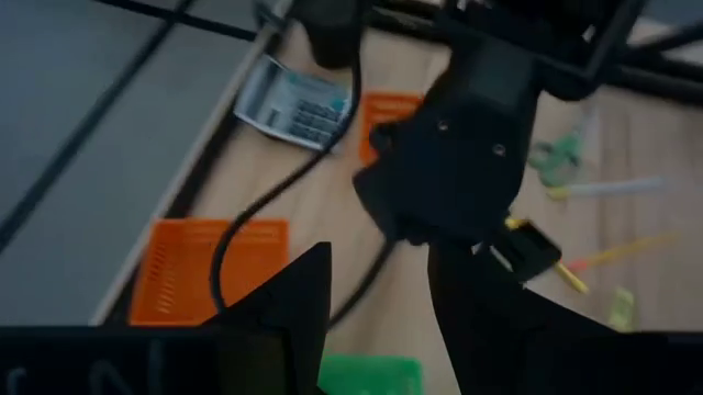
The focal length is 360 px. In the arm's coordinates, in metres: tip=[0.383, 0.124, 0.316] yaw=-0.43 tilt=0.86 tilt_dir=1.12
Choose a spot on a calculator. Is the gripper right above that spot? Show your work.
Calculator: pixel (298, 101)
Going straight down, the gripper lands at: (360, 357)
Offset right in the picture: about -0.087 m
Offset up in the picture: about 0.341 m
Picture right, in the arm's axes = (cos(yaw), sin(yaw)) = (cos(-0.43), sin(-0.43)) = (0.909, -0.417)
Picture up, in the arm's axes = (-sin(yaw), cos(yaw)) = (0.417, 0.909)
Move = offset right * picture right + offset up * picture up = -0.087 * (0.909, -0.417) + 0.341 * (0.417, 0.909) = (0.063, 0.346) m
Goal = tip + move = (0.383, 0.124) + (0.063, 0.346) = (0.446, 0.470) m
Length of the move = sqrt(0.063^2 + 0.346^2) = 0.352 m
Lined up (within 0.02 m)? 0.352 >= 0.02, so no
